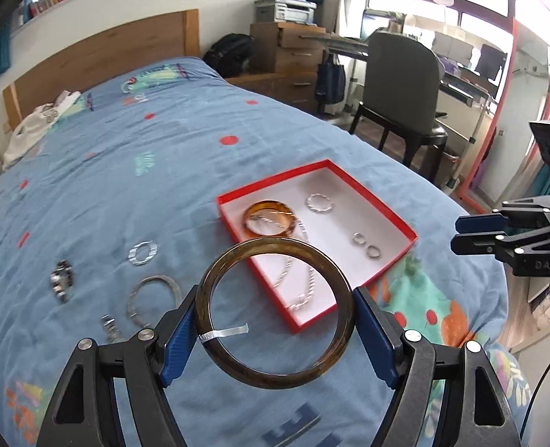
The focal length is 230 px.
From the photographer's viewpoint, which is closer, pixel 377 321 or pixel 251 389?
pixel 377 321

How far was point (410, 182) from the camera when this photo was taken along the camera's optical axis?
0.416 m

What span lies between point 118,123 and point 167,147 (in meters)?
0.368

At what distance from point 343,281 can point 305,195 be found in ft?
0.894

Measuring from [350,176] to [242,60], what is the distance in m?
1.499

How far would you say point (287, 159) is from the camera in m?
0.435

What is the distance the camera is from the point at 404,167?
474 millimetres

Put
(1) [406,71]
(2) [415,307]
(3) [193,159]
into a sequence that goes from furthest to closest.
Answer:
(1) [406,71] > (3) [193,159] > (2) [415,307]

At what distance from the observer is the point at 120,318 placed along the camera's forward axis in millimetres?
217

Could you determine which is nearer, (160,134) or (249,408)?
(249,408)

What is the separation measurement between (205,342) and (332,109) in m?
2.124

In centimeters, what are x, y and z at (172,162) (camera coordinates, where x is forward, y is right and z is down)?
(43.6, -21.6, -12.9)

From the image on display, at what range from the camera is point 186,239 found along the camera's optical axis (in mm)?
298

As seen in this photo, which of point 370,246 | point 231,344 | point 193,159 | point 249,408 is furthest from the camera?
point 193,159

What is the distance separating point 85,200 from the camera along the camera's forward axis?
0.347 meters

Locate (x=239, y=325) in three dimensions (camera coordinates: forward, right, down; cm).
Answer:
(22.6, -3.9, 10.9)

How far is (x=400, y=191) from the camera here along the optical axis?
38.9 cm

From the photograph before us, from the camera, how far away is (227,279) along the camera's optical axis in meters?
0.262

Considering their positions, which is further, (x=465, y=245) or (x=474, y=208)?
(x=474, y=208)

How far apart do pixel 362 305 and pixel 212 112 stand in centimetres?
70.1

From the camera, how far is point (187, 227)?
0.313m

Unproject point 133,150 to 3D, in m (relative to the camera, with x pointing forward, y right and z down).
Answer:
(0.476, -0.357, -0.184)

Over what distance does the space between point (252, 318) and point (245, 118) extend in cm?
54.5
